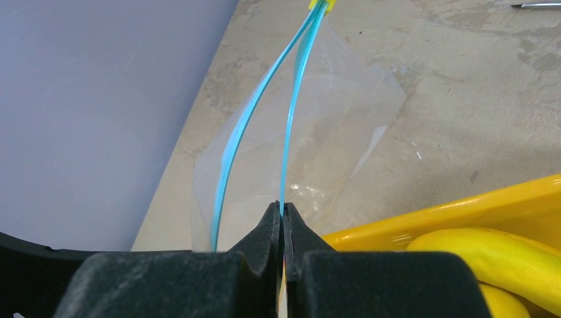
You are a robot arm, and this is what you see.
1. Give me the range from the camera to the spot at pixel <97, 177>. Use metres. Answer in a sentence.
The range from the camera to the spot at pixel <97, 177> is 0.487 metres.
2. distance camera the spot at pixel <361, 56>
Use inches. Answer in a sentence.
The estimated depth of the spot at pixel <361, 56> from the camera is 14.7 inches.
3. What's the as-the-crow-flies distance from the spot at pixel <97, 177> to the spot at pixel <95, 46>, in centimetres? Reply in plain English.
Straight-line distance, the spot at pixel <97, 177> to the spot at pixel <95, 46>: 21.1 centimetres.
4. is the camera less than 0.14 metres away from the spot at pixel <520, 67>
no
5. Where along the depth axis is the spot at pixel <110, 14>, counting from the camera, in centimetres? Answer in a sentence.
The spot at pixel <110, 14> has a depth from the camera of 44.3 centimetres.
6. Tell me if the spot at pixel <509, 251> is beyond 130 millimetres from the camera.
yes
